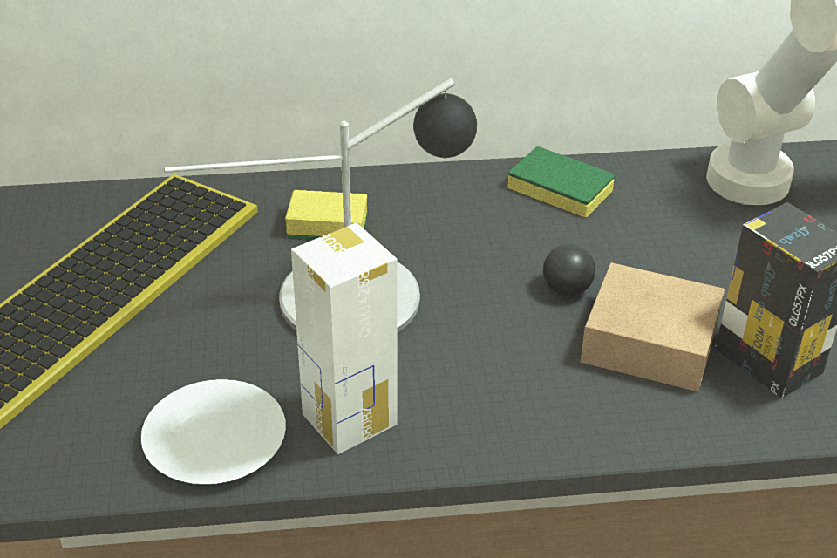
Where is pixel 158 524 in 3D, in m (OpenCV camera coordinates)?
(-0.245, 0.231, 1.143)

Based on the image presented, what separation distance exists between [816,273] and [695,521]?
4.103 feet

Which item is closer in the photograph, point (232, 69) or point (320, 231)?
point (320, 231)

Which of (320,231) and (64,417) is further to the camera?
(320,231)

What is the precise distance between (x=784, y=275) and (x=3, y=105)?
1.058 meters

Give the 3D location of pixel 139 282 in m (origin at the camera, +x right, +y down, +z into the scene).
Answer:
(-0.313, 0.003, 1.361)

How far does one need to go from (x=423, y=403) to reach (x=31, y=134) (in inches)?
30.36

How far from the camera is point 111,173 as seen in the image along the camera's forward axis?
68.46 inches

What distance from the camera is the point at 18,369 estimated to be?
1.250 metres

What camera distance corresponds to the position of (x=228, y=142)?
5.670 feet

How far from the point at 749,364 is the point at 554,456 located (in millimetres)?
245

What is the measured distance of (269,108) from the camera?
5.581 feet

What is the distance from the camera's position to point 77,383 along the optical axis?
49.57 inches

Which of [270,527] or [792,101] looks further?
[270,527]

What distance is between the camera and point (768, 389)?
4.145 ft

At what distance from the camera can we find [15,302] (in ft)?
4.370

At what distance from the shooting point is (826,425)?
1.224 meters
